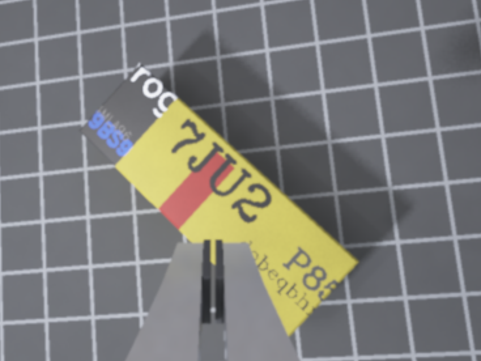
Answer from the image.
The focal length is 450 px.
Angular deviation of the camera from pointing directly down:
8°
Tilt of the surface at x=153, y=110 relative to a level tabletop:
0°
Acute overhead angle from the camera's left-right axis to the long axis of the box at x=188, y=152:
43°
